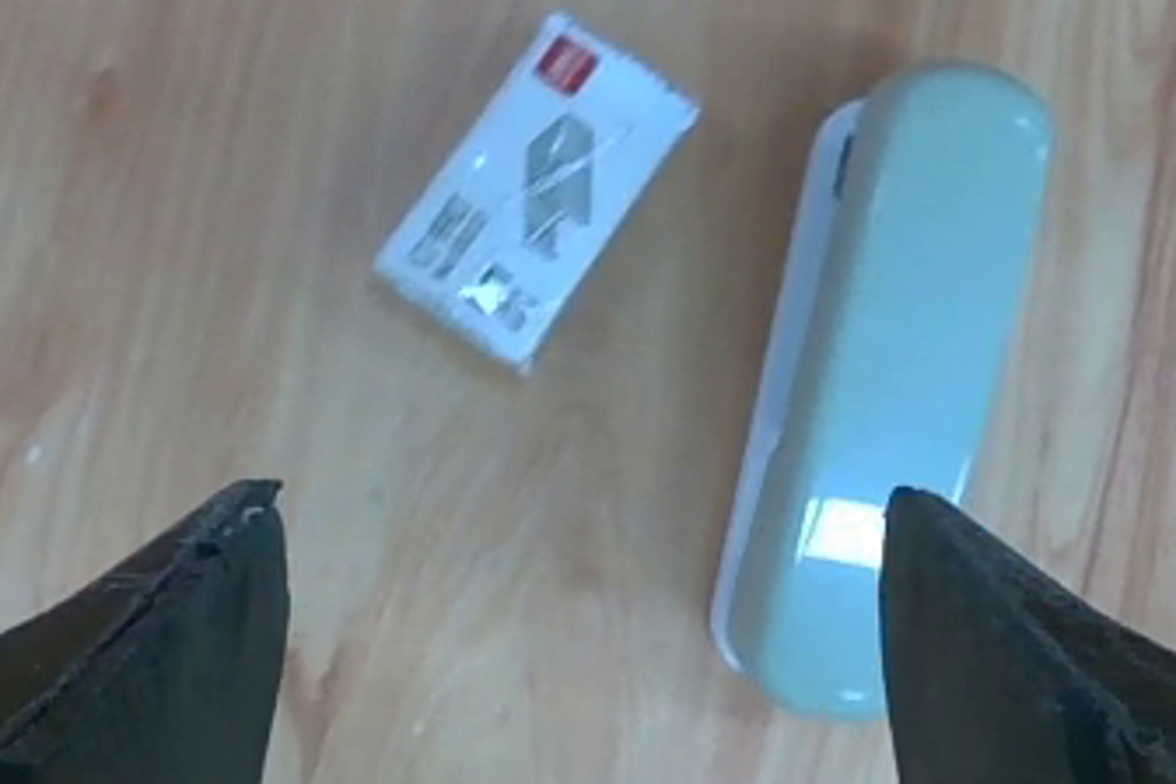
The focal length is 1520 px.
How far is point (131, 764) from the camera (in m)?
0.097
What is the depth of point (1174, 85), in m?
0.286
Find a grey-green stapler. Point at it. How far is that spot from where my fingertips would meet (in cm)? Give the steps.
Where the fingertips would meet: at (579, 520), depth ~ 14.9 cm
Grey-green stapler: at (887, 383), depth ~ 23.0 cm
Forward = object depth - fingertip depth = 23.0 - 14.9 = 8.1 cm
Right of the fingertips ~ 4.6 cm
Down from the fingertips ~ -1.1 cm
Total distance = sqrt(forward**2 + right**2 + down**2) = sqrt(8.1**2 + 4.6**2 + (-1.1)**2) = 9.4 cm
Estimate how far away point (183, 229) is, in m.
0.265
